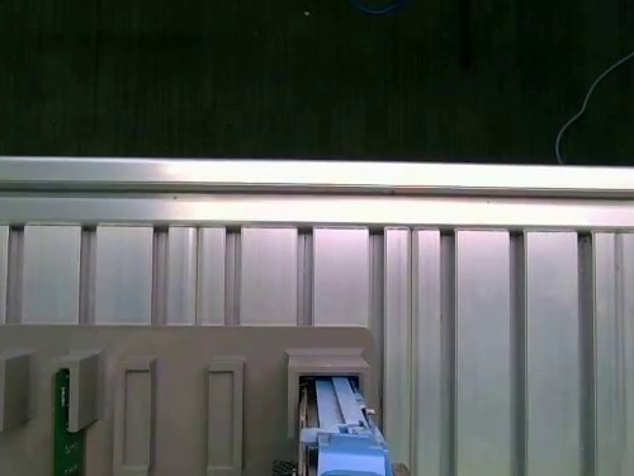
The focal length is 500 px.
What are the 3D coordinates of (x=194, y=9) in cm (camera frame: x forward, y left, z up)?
(112.6, 27.1, 50.3)

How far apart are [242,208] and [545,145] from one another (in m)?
1.028

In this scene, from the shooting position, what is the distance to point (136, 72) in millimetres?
1113

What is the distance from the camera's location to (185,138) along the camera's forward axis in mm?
1103

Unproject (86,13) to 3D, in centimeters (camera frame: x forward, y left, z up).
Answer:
(112.1, 50.9, 49.5)

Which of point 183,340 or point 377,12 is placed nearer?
point 183,340

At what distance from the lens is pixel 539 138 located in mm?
1124

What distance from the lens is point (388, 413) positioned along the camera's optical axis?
10.47 inches

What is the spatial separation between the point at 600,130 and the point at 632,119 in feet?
0.257

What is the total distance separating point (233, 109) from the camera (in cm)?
110.9

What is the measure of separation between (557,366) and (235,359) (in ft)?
0.586

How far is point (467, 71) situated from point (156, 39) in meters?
0.691

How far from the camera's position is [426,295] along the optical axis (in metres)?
0.278

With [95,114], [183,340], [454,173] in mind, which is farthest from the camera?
[95,114]

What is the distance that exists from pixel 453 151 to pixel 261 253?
92.4 centimetres

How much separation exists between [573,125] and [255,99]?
0.711 meters

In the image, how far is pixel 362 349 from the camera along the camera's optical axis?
0.264 metres

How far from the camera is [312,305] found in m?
0.274

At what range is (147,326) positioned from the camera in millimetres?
260

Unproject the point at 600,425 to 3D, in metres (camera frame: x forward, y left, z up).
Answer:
(0.275, -0.159, -0.105)

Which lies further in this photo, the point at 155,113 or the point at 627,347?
the point at 155,113

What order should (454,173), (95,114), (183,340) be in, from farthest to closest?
(95,114) → (454,173) → (183,340)

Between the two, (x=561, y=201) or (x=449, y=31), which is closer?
(x=561, y=201)
